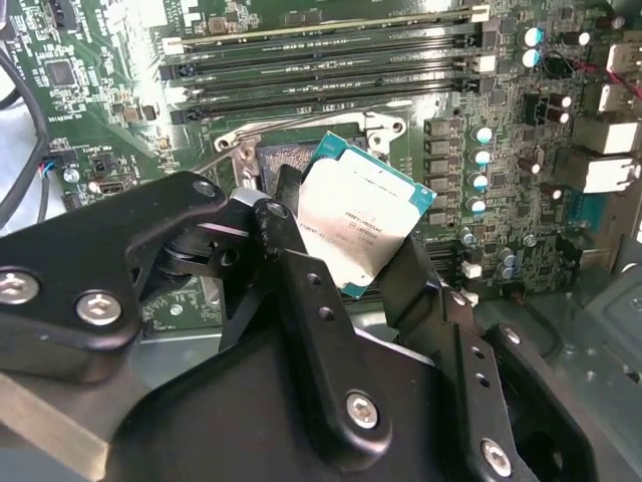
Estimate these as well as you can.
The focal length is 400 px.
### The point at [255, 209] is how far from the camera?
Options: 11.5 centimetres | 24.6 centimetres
11.5 centimetres

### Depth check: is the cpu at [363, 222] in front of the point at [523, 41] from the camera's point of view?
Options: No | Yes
Yes

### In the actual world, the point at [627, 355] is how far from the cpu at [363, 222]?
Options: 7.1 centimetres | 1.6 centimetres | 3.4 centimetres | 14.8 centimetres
14.8 centimetres

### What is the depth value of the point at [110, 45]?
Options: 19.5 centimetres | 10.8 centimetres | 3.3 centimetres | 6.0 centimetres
19.5 centimetres

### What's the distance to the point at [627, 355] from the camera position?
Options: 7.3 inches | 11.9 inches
7.3 inches

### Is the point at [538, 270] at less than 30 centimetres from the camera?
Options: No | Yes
Yes

